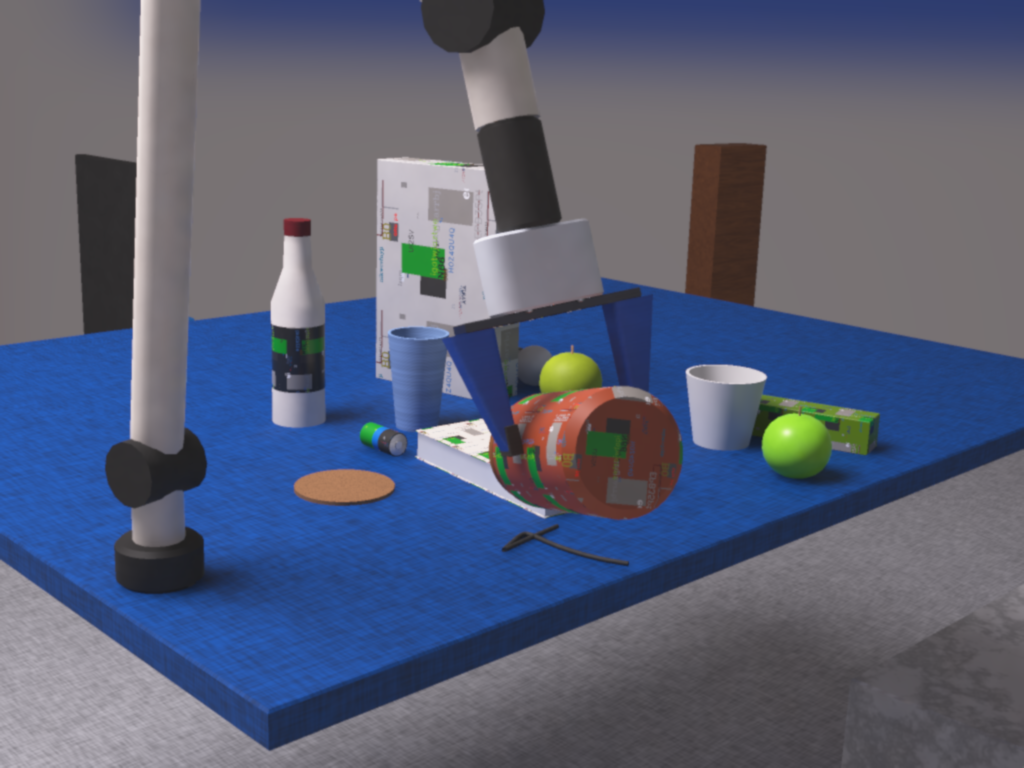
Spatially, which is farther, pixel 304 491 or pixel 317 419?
pixel 317 419

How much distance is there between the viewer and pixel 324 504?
121.1 cm

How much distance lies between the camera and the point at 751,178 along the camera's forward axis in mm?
4429

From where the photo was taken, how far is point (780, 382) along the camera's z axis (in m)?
1.736

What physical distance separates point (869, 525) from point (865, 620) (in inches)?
28.00

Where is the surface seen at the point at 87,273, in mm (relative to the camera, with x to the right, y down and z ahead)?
(-1545, -402, 4689)

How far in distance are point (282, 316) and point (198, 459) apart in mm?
438

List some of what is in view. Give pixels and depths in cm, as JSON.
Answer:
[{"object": "jar", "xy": [592, 452], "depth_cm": 71.5}, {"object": "battery", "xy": [383, 439], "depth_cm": 135.7}]

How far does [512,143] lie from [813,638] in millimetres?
2545

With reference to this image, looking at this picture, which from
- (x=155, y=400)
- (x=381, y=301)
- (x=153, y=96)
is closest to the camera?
(x=153, y=96)

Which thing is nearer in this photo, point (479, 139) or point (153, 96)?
point (479, 139)

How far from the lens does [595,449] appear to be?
715 millimetres

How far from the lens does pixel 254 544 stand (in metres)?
1.108

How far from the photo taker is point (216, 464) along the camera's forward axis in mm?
1317

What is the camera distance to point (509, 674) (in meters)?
2.854

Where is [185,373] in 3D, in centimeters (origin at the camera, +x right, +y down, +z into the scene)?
(-24.9, -0.8, 98.4)

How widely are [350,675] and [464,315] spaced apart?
2.479 ft

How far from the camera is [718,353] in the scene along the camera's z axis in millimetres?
1897
